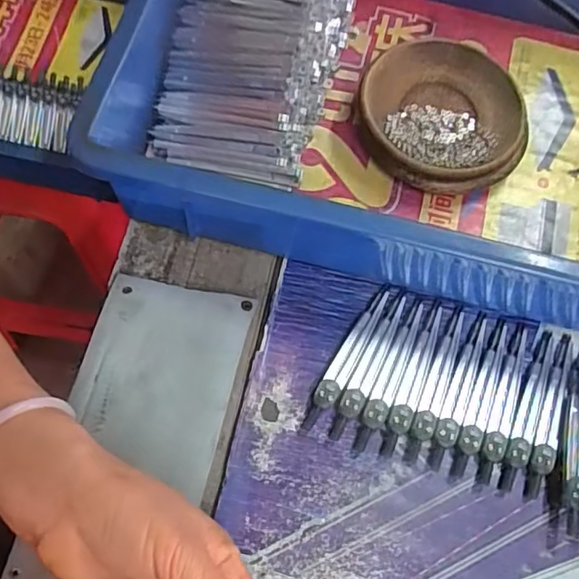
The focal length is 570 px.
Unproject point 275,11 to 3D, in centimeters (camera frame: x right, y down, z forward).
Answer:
(-1.0, -17.0, 39.6)

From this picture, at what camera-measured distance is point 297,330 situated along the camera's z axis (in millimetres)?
373

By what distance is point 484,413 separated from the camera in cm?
34.9

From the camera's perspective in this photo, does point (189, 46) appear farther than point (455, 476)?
Yes

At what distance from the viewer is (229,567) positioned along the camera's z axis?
253mm

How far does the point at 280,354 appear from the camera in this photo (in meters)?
0.364

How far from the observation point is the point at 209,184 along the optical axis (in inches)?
12.80

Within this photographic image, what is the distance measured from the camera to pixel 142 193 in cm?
34.8

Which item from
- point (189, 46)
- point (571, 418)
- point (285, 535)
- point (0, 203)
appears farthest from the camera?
point (0, 203)

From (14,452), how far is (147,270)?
16.0cm

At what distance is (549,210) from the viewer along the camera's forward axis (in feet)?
1.379

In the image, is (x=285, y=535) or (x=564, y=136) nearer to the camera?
(x=285, y=535)

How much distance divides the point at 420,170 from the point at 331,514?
234mm

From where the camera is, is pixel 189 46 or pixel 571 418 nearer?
pixel 571 418

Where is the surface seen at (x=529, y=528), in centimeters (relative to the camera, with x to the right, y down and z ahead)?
(14.4, 14.4, 32.3)

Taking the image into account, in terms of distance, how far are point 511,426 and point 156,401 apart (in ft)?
0.723

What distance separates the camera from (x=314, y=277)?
1.286 ft

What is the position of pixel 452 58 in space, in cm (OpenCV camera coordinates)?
(11.5, -15.9, 44.6)

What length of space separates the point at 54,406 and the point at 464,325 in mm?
260

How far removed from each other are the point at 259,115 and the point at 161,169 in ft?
0.301

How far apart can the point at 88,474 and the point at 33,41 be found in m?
0.590

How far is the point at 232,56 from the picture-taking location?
39.8 cm

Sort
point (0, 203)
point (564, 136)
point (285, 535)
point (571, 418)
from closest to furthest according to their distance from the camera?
point (285, 535), point (571, 418), point (564, 136), point (0, 203)
